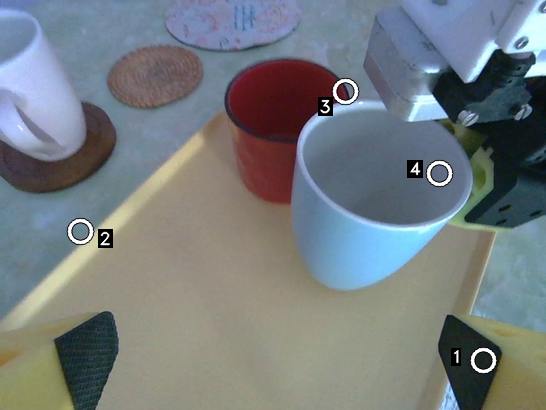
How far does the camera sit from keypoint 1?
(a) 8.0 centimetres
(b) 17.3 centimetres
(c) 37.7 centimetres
(a)
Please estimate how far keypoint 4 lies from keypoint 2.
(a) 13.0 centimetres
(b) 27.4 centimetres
(b)
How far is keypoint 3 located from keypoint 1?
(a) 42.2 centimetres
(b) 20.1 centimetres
(b)
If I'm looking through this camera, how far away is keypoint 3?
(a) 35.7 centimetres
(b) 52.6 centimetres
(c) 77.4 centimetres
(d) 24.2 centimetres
(d)
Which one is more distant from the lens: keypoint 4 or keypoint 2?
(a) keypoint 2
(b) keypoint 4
(a)
